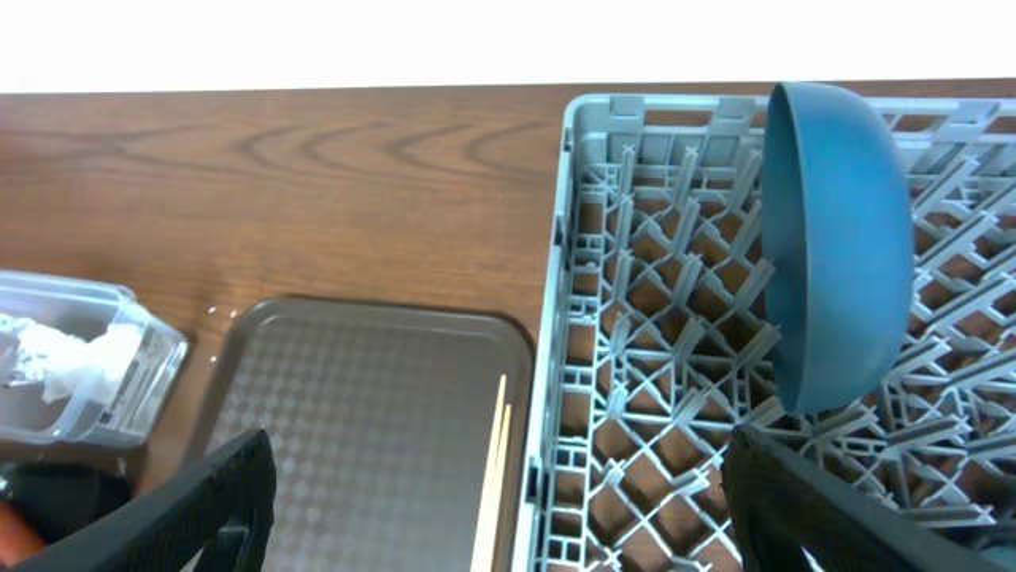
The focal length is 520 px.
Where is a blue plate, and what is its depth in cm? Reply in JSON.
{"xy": [837, 229], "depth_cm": 22.6}
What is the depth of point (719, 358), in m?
0.430
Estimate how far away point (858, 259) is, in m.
0.226
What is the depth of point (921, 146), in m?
0.457
